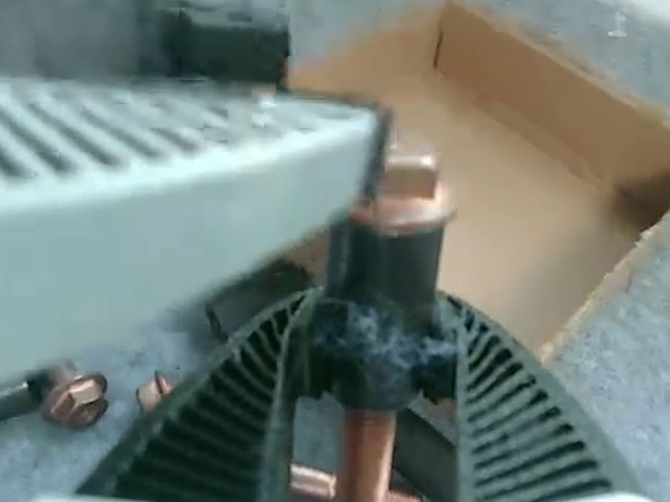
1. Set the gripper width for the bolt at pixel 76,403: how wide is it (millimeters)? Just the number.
18
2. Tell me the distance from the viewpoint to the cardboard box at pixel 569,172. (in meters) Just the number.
0.336
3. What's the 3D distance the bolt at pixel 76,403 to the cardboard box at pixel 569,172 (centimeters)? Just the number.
23.1
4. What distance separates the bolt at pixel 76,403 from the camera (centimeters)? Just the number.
21.5
